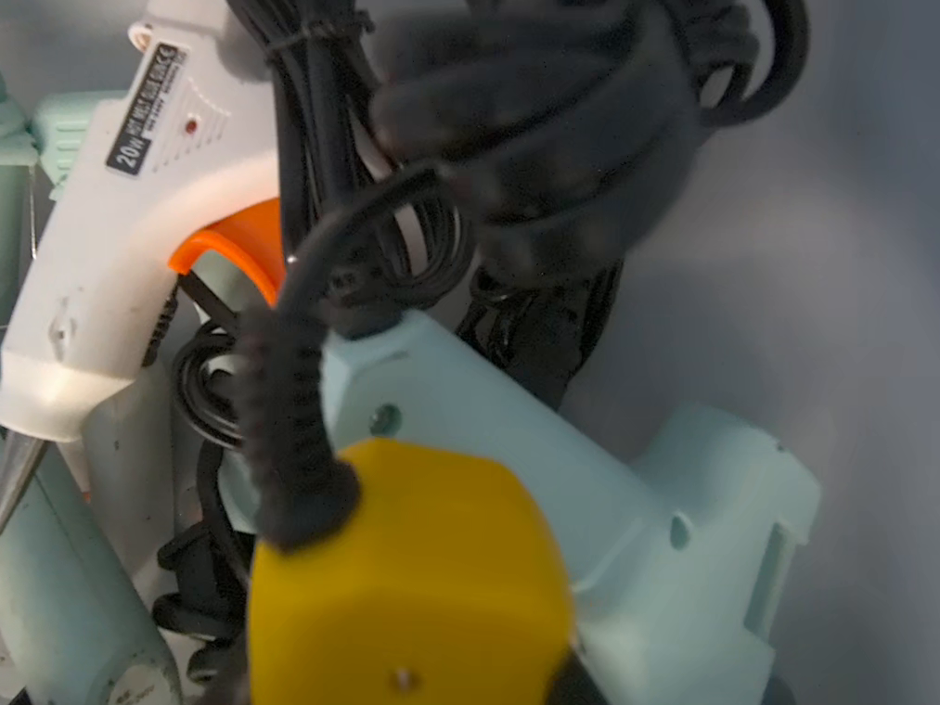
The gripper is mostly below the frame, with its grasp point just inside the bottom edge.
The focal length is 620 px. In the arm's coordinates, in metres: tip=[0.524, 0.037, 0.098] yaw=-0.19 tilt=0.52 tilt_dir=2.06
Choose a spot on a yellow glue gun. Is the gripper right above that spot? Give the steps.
Yellow glue gun: pixel (406, 611)
Spot straight below the gripper: (412, 679)
Offset right in the picture ≈ 0.007 m
Offset up in the picture ≈ 0.025 m
Picture right, in the arm's axes = (cos(yaw), sin(yaw)) = (cos(-0.19), sin(-0.19)) = (0.982, -0.189)
Picture up, in the arm's axes = (-sin(yaw), cos(yaw)) = (0.189, 0.982)
Move = offset right · picture right + offset up · picture up = 0.007 · (0.982, -0.189) + 0.025 · (0.189, 0.982) = (0.012, 0.023) m
New position = tip + move = (0.524, 0.037) + (0.012, 0.023) = (0.536, 0.060) m
Distance to move = √(0.012² + 0.023²) = 0.026 m
Lined up (within 0.02 m)? 0.026 ≥ 0.02, so no
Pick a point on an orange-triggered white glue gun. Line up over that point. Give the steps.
Orange-triggered white glue gun: pixel (148, 188)
Spot straight below the gripper: (412, 679)
Offset right in the picture ≈ -0.061 m
Offset up in the picture ≈ 0.073 m
Picture right, in the arm's axes = (cos(yaw), sin(yaw)) = (cos(-0.19), sin(-0.19)) = (0.982, -0.189)
Picture up, in the arm's axes = (-sin(yaw), cos(yaw)) = (0.189, 0.982)
Move = offset right · picture right + offset up · picture up = -0.061 · (0.982, -0.189) + 0.073 · (0.189, 0.982) = (-0.046, 0.083) m
New position = tip + move = (0.524, 0.037) + (-0.046, 0.083) = (0.478, 0.120) m
Distance to move = √((-0.046)² + 0.083²) = 0.095 m
Lined up to begin with (within 0.02 m)? 0.095 ≥ 0.02, so no
